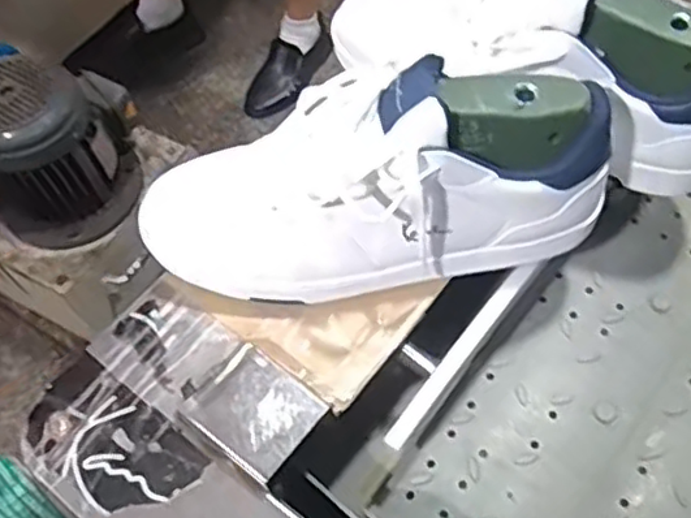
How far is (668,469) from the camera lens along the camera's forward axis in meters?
0.48

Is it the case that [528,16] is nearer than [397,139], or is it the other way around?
[397,139]

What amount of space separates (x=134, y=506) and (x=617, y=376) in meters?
0.33

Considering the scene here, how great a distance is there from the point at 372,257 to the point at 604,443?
0.669 feet

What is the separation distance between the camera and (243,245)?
47.5 centimetres

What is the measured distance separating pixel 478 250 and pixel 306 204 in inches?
4.48

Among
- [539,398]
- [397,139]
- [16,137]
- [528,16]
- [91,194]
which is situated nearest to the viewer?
[397,139]

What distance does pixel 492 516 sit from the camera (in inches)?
19.03

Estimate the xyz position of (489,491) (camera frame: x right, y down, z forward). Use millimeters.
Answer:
(96, 154, 492)

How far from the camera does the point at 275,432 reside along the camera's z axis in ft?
1.45

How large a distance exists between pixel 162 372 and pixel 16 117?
0.69 meters

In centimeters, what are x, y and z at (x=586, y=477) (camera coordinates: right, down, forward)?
(15.9, 14.4, 48.6)

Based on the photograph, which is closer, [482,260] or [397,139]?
[397,139]

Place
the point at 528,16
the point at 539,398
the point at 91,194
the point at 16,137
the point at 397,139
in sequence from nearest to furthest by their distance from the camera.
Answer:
the point at 397,139
the point at 528,16
the point at 539,398
the point at 16,137
the point at 91,194

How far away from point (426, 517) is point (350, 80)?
0.28m

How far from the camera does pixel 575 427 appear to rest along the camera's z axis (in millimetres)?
504

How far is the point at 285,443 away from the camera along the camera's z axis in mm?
439

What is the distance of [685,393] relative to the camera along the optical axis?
50.4cm

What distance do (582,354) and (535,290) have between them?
0.06 m

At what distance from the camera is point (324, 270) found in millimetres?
469

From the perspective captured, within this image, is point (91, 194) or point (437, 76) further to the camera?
point (91, 194)

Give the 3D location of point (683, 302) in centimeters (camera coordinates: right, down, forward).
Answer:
(25.2, 3.2, 54.1)

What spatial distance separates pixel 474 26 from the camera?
1.602 ft
